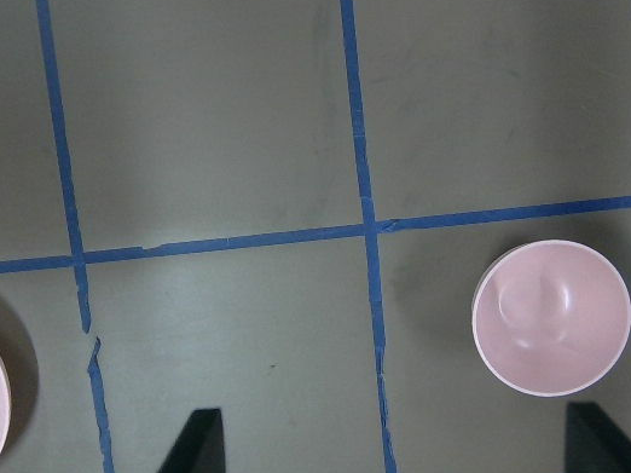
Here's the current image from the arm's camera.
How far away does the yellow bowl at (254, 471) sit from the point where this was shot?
not found
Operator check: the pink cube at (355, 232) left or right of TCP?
pink cube not found
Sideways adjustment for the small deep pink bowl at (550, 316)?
0.155 m right
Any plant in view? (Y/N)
N
